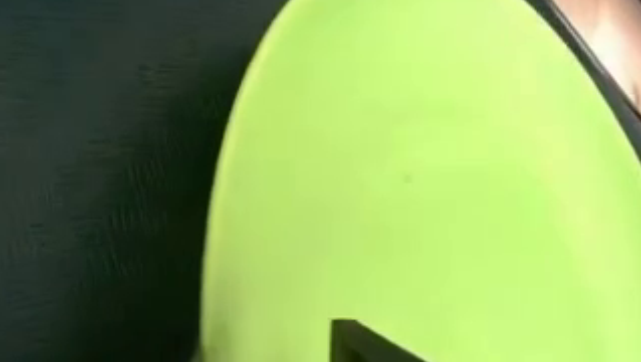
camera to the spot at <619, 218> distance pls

24.8cm

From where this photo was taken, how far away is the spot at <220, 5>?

16.8cm

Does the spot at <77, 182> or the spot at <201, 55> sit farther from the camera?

the spot at <201, 55>

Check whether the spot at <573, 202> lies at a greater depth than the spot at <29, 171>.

yes

